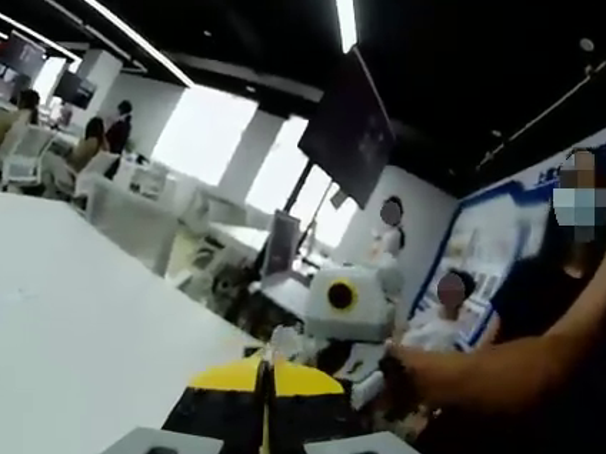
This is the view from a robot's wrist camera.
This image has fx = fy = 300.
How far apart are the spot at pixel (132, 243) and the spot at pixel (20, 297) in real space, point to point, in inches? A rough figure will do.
approx. 25 inches
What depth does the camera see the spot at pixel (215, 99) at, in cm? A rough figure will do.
approx. 512 centimeters
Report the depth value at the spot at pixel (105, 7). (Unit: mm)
approx. 2491 millimeters
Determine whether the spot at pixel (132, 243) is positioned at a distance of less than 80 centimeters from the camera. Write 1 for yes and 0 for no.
0
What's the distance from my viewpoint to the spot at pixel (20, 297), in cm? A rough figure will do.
approx. 36 centimeters
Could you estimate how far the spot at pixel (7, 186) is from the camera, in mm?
approx. 1548 millimeters
